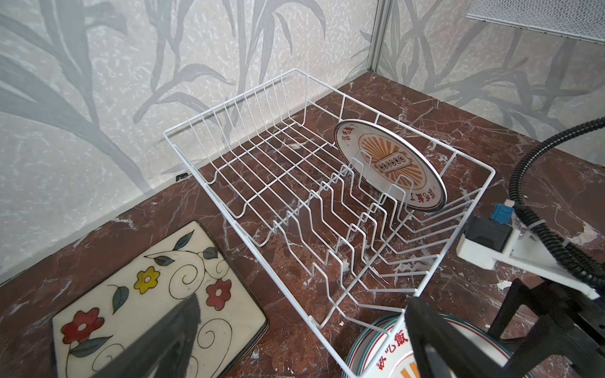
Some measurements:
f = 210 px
[request] Moving the square flowered plate at (183,266) away from the photo's centre by pulling: which side is the puller on, right or left?
[reply] Left.
[request] For the longest reach from an image edge to the round white plate at (394,163), should the arm enter from the left or right edge?
[reply] Left.
